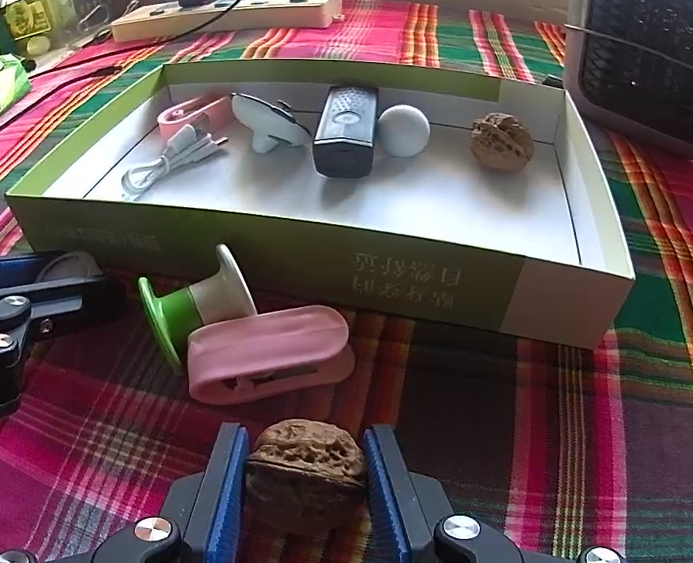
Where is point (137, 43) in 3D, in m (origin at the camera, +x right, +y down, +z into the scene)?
(-0.218, -0.263, 0.436)

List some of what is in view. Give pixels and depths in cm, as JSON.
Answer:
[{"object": "walnut", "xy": [305, 484], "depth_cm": 10.0}]

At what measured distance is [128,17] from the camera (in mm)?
448

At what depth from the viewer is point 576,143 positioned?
0.644 feet

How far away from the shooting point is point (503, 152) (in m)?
0.207

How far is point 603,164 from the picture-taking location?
0.238 meters

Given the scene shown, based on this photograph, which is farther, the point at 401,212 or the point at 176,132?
the point at 176,132

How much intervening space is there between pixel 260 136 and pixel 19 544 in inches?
7.97

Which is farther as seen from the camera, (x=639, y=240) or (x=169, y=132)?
(x=169, y=132)

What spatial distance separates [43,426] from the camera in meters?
0.130

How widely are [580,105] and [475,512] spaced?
10.20 inches

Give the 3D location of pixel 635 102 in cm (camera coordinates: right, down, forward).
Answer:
(17.8, -11.1, 23.9)

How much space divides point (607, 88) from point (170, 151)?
25.6 centimetres

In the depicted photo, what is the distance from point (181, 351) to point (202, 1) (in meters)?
0.450

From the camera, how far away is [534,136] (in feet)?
0.797

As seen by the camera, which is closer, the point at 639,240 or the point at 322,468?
the point at 322,468

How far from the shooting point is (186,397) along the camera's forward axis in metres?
0.140

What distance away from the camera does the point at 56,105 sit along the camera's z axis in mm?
325
